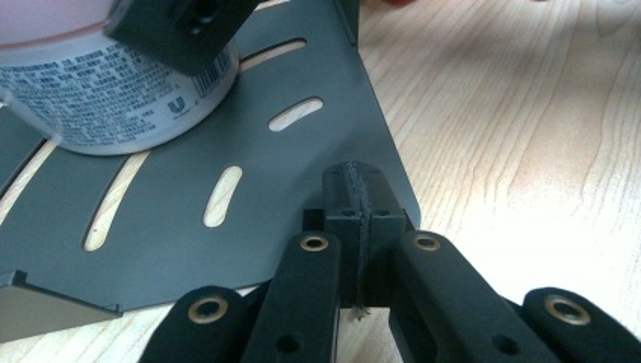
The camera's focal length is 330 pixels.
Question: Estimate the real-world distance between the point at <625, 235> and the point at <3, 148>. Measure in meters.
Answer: My estimate is 0.234 meters.

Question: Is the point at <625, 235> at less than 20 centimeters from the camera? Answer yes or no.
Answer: yes

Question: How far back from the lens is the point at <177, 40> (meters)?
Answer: Around 0.081 meters.

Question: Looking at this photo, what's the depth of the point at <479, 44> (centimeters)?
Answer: Looks like 15.5 centimeters.

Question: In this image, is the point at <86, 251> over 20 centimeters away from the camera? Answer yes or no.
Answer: no

